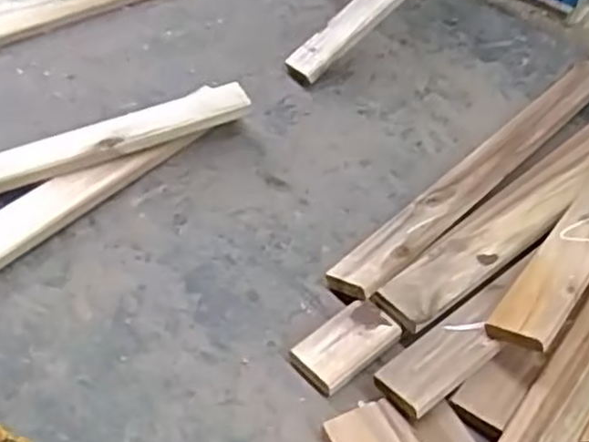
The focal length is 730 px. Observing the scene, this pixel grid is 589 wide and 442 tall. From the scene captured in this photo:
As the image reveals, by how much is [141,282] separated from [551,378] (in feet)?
1.197

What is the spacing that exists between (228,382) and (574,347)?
0.288 metres

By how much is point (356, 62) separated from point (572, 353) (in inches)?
18.57

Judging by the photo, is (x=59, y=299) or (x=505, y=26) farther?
(x=505, y=26)

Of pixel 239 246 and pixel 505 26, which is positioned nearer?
pixel 239 246

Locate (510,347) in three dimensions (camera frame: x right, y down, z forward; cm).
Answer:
(17.8, 10.5, 58.6)

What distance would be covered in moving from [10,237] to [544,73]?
650mm

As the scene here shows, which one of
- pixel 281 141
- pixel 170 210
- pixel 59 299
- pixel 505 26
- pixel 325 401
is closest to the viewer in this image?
pixel 325 401

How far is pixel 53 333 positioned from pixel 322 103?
1.314ft

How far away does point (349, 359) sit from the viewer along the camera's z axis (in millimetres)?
595

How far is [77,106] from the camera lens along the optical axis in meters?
0.848

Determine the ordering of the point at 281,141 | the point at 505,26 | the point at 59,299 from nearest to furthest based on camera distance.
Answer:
the point at 59,299 < the point at 281,141 < the point at 505,26

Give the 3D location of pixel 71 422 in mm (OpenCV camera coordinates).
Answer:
(-172, 156, 566)

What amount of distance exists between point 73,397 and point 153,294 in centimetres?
11.6

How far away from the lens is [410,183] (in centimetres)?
75.8

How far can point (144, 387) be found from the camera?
0.590m

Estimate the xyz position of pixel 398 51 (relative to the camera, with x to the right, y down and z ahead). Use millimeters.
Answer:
(136, -219, 945)

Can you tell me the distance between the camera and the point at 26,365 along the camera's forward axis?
0.603m

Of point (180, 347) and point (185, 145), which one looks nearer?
point (180, 347)

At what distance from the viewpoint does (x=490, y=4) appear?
1.058 meters

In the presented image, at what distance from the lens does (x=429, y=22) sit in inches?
39.60

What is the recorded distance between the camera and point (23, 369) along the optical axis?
1.972 ft

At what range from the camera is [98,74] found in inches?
34.92
